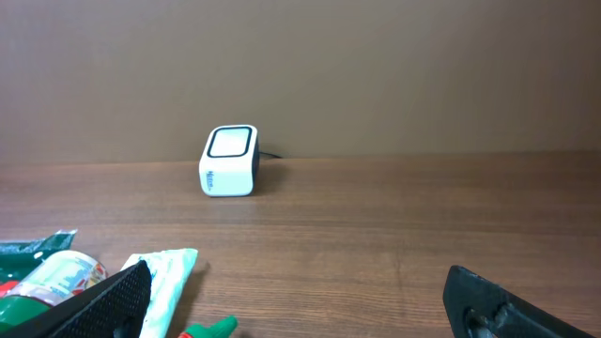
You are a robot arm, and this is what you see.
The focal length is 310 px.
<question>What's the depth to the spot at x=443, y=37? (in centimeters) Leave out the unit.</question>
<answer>51.4</answer>
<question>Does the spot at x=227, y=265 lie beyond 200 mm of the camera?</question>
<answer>Yes.</answer>
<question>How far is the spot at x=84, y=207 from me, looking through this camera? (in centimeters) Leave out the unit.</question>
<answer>52.0</answer>
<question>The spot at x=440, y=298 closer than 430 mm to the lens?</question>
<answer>Yes.</answer>
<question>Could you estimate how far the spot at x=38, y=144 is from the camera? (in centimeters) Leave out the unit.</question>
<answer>69.8</answer>
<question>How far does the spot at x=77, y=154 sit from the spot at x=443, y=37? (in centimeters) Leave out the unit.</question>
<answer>80.5</answer>
